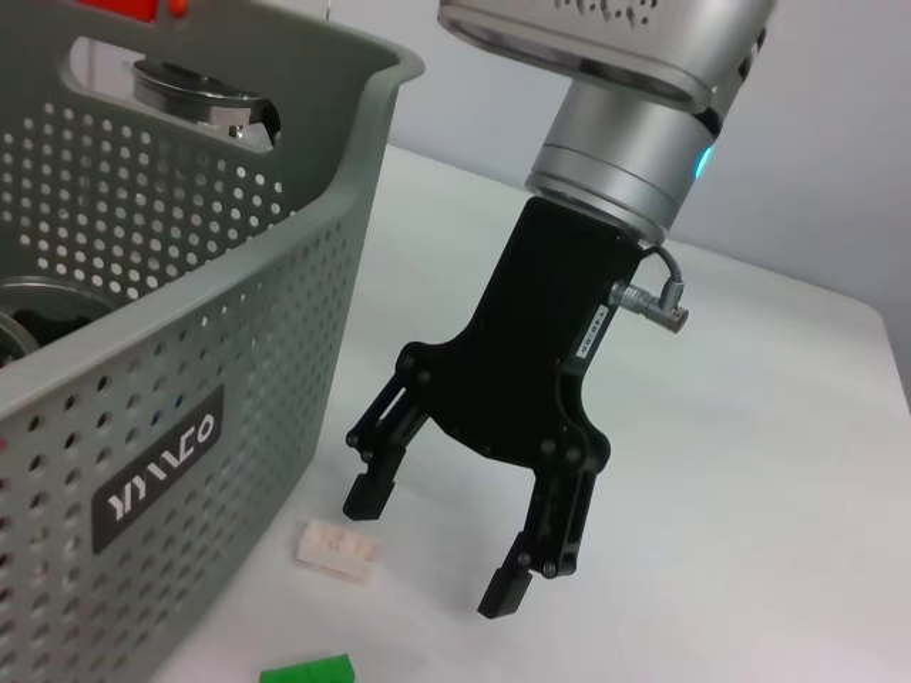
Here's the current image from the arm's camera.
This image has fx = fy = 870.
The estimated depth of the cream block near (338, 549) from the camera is 0.35 metres.
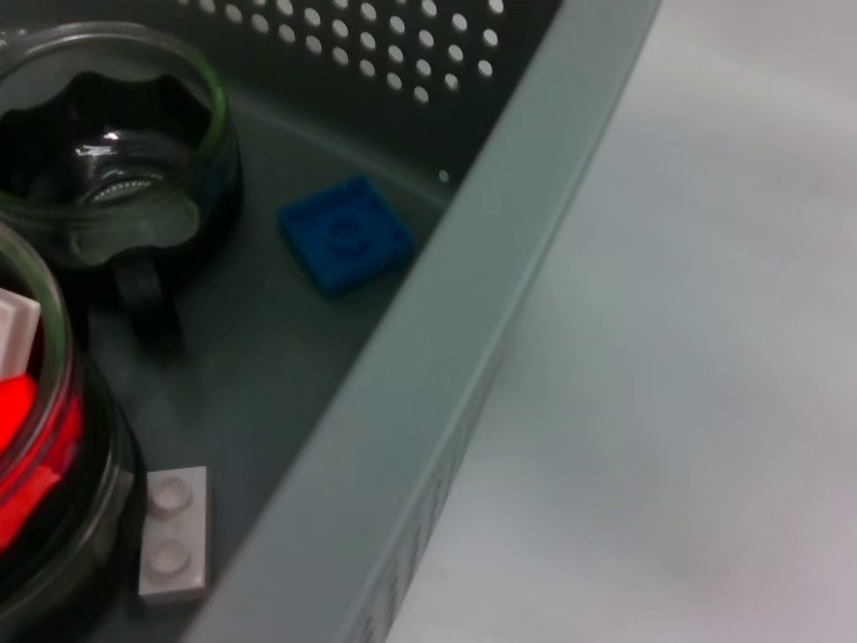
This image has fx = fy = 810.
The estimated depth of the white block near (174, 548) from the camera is 0.20 metres.
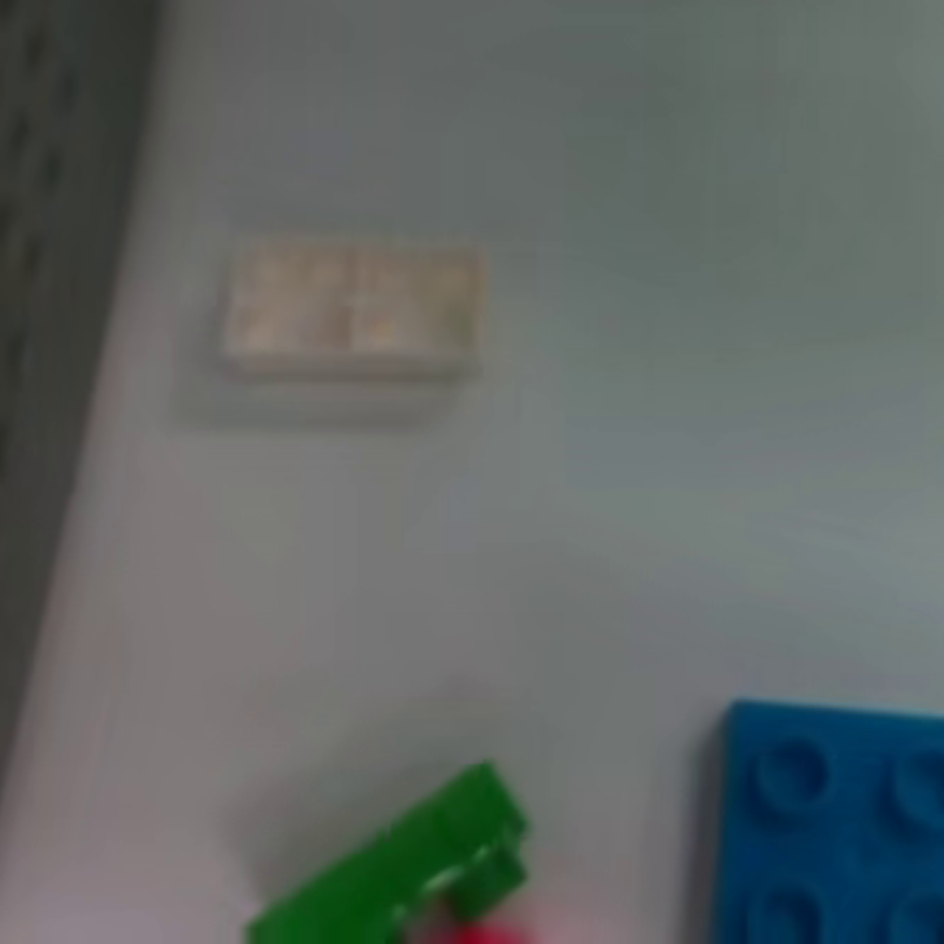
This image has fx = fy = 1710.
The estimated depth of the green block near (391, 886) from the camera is 0.19 metres.
